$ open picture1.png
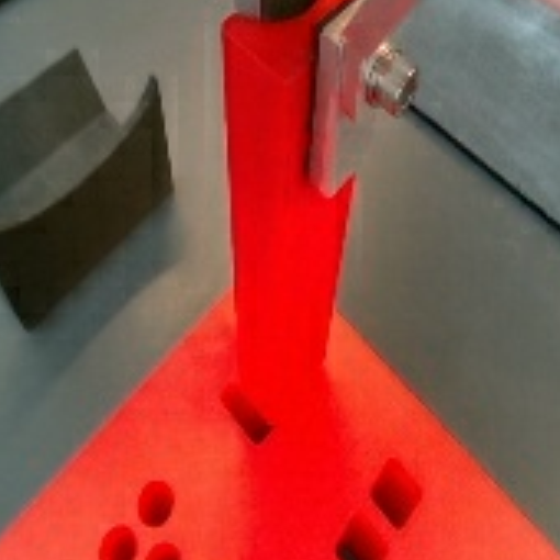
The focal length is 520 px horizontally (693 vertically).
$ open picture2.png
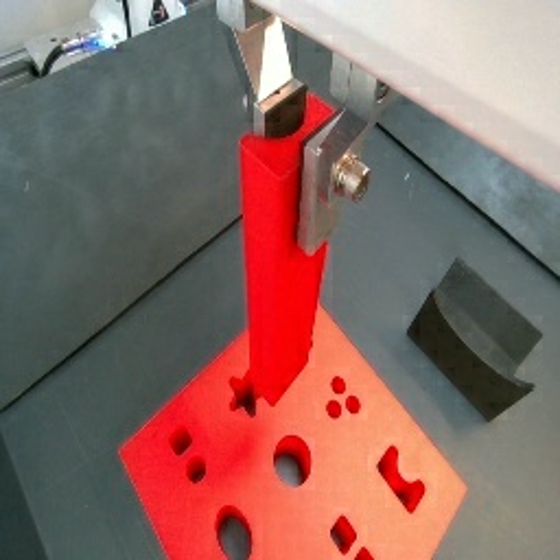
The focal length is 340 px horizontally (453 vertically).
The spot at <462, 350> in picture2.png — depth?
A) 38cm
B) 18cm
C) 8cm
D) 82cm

A

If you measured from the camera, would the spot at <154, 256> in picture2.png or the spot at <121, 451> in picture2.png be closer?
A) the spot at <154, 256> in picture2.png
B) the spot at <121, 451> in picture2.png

B

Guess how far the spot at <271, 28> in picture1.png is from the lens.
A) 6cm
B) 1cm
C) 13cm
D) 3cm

C

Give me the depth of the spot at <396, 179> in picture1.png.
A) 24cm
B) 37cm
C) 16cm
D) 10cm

B

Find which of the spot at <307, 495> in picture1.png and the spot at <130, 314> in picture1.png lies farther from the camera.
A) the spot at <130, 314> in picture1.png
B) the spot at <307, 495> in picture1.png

A

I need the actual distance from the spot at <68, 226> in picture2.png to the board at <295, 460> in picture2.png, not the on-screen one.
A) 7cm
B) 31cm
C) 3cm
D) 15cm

B

